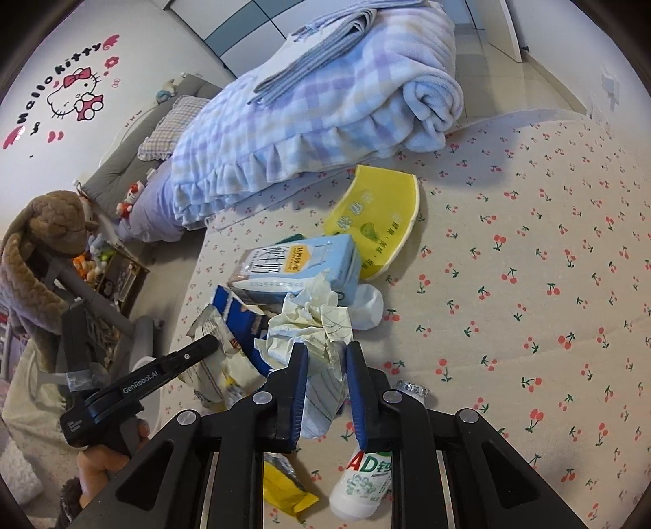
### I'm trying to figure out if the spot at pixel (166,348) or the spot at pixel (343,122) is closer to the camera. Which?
spot at pixel (343,122)

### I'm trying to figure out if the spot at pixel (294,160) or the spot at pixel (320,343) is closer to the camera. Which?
spot at pixel (320,343)

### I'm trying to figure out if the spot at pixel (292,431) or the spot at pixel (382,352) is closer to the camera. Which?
spot at pixel (292,431)

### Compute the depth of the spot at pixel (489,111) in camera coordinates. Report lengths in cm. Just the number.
22.6

